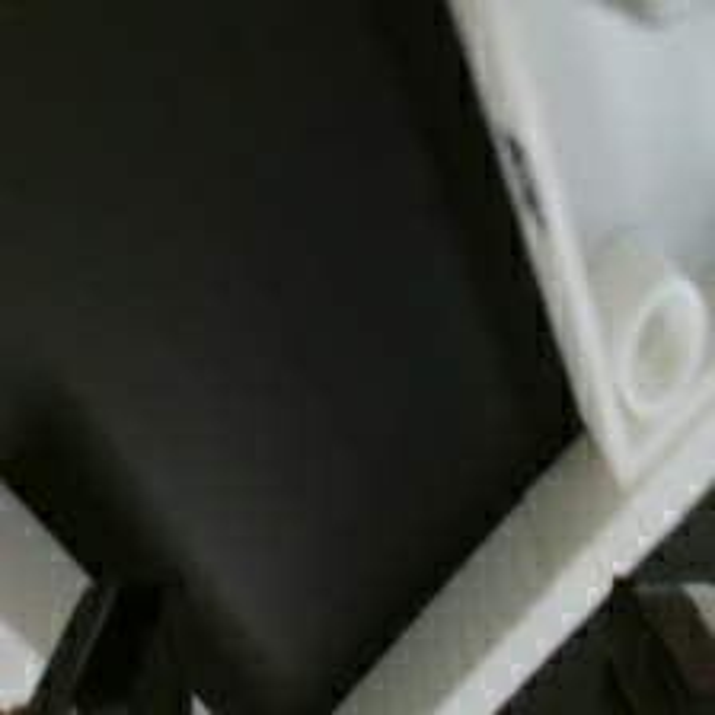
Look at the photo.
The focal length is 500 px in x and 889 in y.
**Determine whether the surface at (90, 154) is located at a distance greater than 30cm from the camera. (Y/N)**
N

**please estimate depth for the white strip at (528, 576)**
approximately 22cm

**What's the distance from my viewpoint to the surface at (100, 339)?**
approximately 18cm

**40cm — is the surface at (301, 164) closer than that to the camera? (Y/N)**
Y

